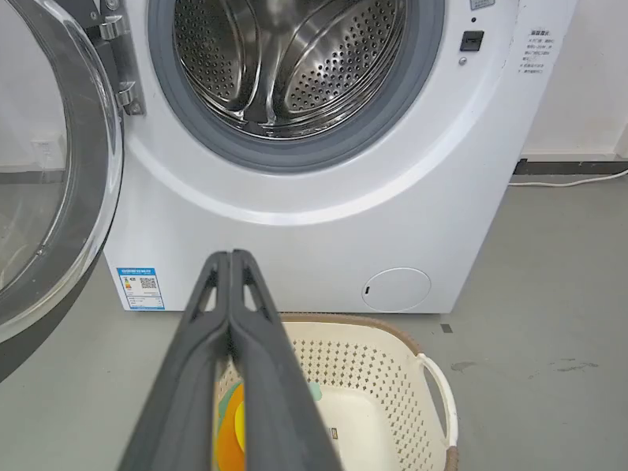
Input: How much deeper does the surface at (618, 65) sit in the image than the surface at (401, 360)?
Output: 20.4 inches.
Input: Camera distance of the surface at (41, 389)?
Output: 22.8 inches.
Input: i need the depth for the surface at (341, 210)
Output: 23.5 inches.
Input: How much distance separates the camera from the surface at (457, 229)?
Output: 24.7 inches.
Input: What's the camera depth reading for the surface at (330, 356)?
Output: 23.6 inches.
Input: Report the depth value at the surface at (555, 447).
Output: 24.1 inches.
Input: If I drew a straight line from the surface at (457, 229) to the surface at (401, 360), how long would it be?
Output: 8.6 inches.
